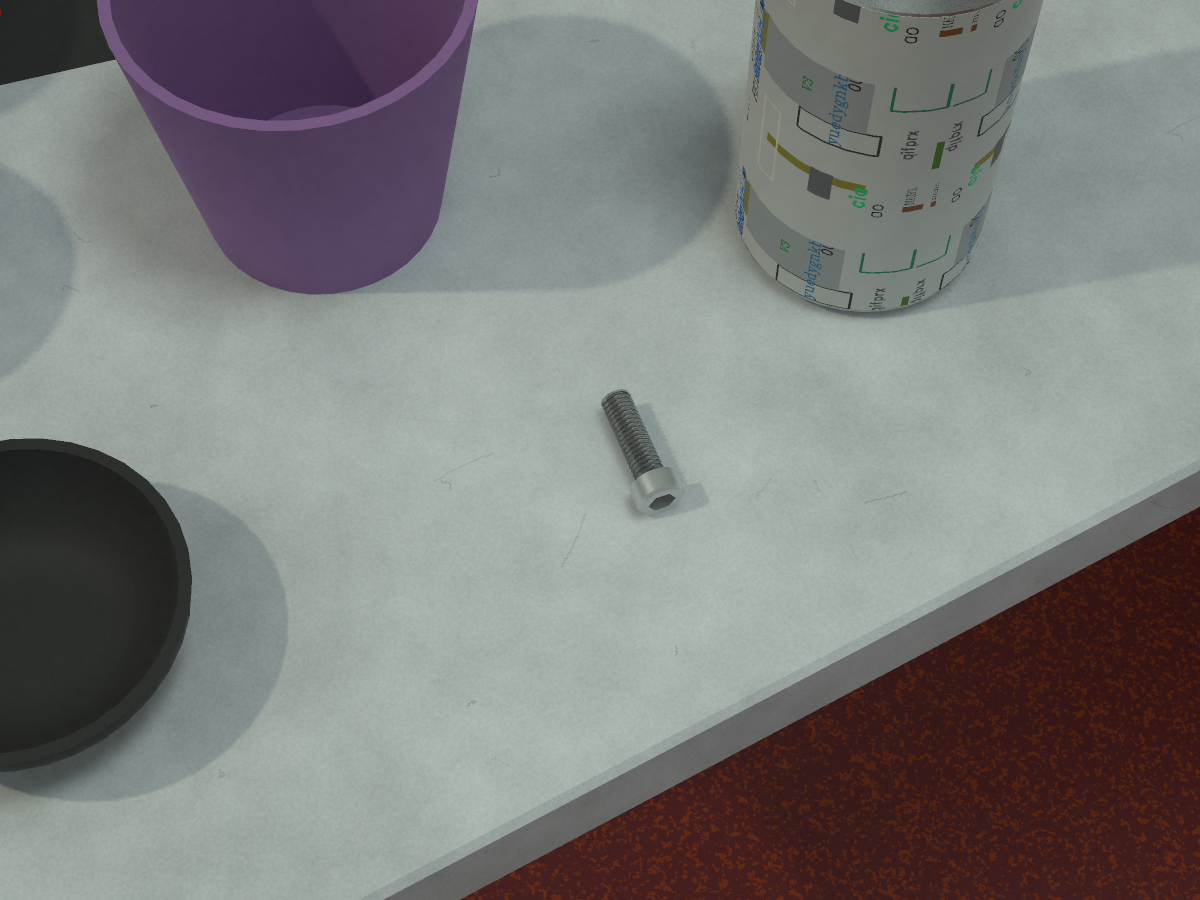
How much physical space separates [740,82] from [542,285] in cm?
8.8

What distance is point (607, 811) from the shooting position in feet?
1.729

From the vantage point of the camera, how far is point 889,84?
493 mm

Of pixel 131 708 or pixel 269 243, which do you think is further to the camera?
pixel 269 243

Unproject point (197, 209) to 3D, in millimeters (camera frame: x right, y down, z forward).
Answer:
(-108, -65, 591)

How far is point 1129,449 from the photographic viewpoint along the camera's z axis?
21.85 inches

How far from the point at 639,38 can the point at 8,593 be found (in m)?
0.235

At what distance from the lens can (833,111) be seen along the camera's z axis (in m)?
0.507

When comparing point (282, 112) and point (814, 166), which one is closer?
point (814, 166)

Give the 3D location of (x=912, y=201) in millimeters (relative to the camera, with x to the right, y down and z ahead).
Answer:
(75, -60, 531)

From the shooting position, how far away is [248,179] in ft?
1.707

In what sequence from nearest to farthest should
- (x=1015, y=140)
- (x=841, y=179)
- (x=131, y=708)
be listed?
(x=131, y=708)
(x=841, y=179)
(x=1015, y=140)

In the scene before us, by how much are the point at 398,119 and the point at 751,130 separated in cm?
9.1

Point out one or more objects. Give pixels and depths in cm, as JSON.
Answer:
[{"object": "bolt", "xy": [641, 456], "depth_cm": 54.2}]

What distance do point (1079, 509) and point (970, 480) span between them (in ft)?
0.091

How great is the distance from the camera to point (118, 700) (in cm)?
50.8

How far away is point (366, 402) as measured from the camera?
0.560 m

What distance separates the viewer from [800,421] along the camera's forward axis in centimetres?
55.8
